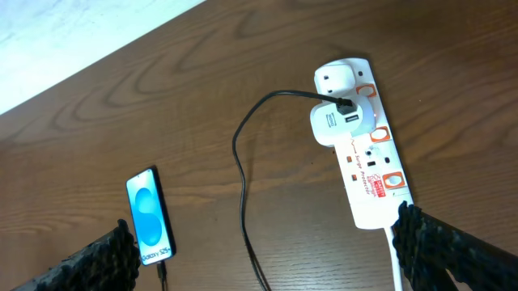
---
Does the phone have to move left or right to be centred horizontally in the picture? right
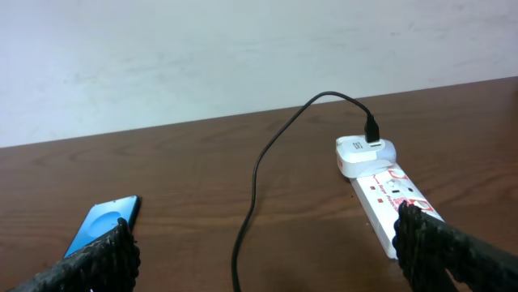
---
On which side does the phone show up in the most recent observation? left
